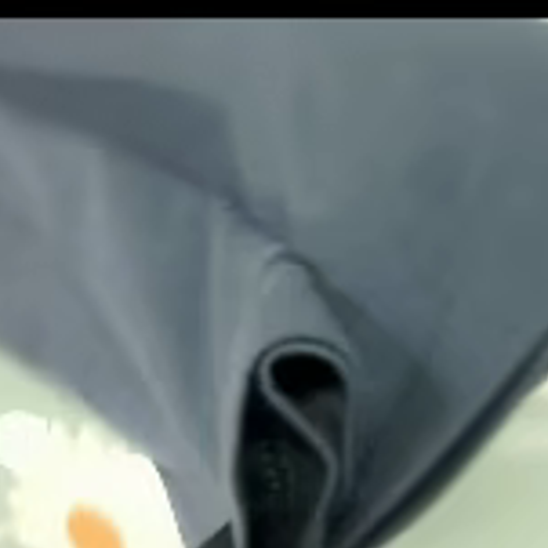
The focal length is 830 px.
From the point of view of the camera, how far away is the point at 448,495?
0.955ft

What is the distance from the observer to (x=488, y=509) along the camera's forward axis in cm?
28.4

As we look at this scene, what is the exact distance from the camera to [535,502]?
0.274 m

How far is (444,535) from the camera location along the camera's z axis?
0.296 meters

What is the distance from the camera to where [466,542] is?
292 mm

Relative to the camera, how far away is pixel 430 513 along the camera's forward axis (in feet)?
0.976

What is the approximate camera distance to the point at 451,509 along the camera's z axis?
0.292 meters
